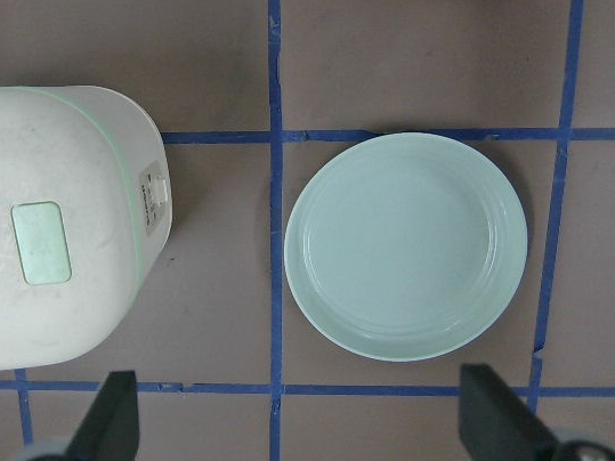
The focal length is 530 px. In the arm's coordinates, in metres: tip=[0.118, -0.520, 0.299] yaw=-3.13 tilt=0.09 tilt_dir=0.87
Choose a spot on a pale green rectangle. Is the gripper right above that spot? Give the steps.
Pale green rectangle: pixel (41, 244)
Where the gripper would land: (290, 198)
Offset right in the picture ≈ -0.134 m
Offset up in the picture ≈ 0.012 m (measured parallel to the ground, though from here the point appears below the landing spot)
Picture right, in the arm's axes = (cos(yaw), sin(yaw)) = (cos(-3.13), sin(-3.13)) = (-1.000, -0.012)
Picture up, in the arm's axes = (-sin(yaw), cos(yaw)) = (0.012, -1.000)
Move = offset right × picture right + offset up × picture up = -0.134 × (-1.000, -0.012) + 0.012 × (0.012, -1.000) = (0.134, -0.010) m
New position = tip + move = (0.118, -0.520) + (0.134, -0.010) = (0.252, -0.530) m
Distance to move = √(0.134² + (-0.010)²) = 0.134 m
Lined up (within 0.02 m)? 0.134 ≥ 0.02, so no
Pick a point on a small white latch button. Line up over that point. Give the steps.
Small white latch button: pixel (158, 193)
Where the gripper would land: (290, 198)
Offset right in the picture ≈ -0.096 m
Offset up in the picture ≈ 0.021 m
Picture right, in the arm's axes = (cos(yaw), sin(yaw)) = (cos(-3.13), sin(-3.13)) = (-1.000, -0.012)
Picture up, in the arm's axes = (-sin(yaw), cos(yaw)) = (0.012, -1.000)
Move = offset right × picture right + offset up × picture up = -0.096 × (-1.000, -0.012) + 0.021 × (0.012, -1.000) = (0.096, -0.020) m
New position = tip + move = (0.118, -0.520) + (0.096, -0.020) = (0.214, -0.540) m
Distance to move = √(0.096² + (-0.020)²) = 0.098 m
Lined up already (within 0.02 m)? 0.098 ≥ 0.02, so no
